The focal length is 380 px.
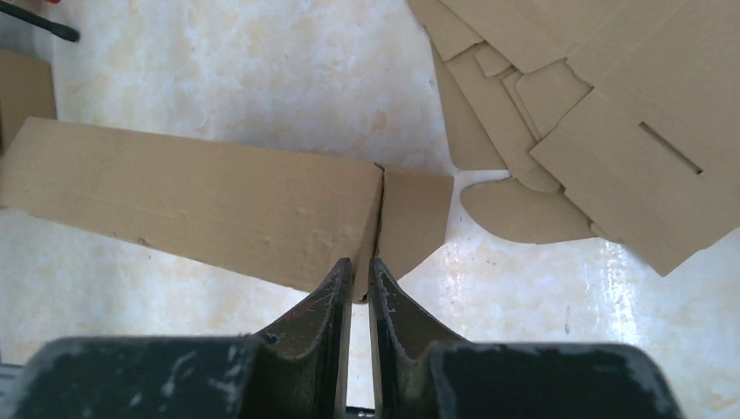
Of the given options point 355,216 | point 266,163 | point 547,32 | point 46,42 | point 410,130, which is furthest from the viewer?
point 46,42

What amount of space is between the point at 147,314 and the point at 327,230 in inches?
16.60

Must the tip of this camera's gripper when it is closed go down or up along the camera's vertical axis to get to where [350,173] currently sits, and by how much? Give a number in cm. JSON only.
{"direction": "up", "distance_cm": 3.8}

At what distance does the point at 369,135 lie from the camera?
1.176 feet

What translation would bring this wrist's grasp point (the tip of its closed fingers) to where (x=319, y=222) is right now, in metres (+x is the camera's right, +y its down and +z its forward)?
(-0.019, -0.016, 0.024)

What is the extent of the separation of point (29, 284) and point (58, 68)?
0.323 metres

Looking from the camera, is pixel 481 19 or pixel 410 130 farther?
pixel 410 130

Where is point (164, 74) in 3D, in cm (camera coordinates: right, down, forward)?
(-24.8, -16.5, 45.0)

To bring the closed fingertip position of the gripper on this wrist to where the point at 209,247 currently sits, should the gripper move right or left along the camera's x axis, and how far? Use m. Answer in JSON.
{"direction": "left", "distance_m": 0.078}

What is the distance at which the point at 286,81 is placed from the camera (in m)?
0.389

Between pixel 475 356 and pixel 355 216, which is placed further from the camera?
pixel 355 216

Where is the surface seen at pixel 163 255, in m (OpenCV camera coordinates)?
(-0.254, 0.053, 0.461)

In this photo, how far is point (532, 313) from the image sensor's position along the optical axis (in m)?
0.312

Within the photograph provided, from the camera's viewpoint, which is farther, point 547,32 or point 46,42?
point 46,42

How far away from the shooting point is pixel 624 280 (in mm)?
287

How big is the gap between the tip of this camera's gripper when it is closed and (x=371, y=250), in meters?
0.027

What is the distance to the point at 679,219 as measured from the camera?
25.6cm

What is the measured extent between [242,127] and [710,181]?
0.409 m

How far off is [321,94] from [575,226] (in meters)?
0.258

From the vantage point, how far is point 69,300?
1.748ft

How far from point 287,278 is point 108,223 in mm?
125

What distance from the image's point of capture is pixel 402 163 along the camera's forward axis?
0.347m

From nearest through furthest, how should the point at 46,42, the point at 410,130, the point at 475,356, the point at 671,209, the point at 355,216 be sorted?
1. the point at 475,356
2. the point at 355,216
3. the point at 671,209
4. the point at 410,130
5. the point at 46,42

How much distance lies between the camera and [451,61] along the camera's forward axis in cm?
31.5

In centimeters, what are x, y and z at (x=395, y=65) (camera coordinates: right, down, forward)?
(2.3, -13.4, 34.6)

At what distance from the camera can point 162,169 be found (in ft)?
0.696

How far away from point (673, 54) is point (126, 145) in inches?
14.24
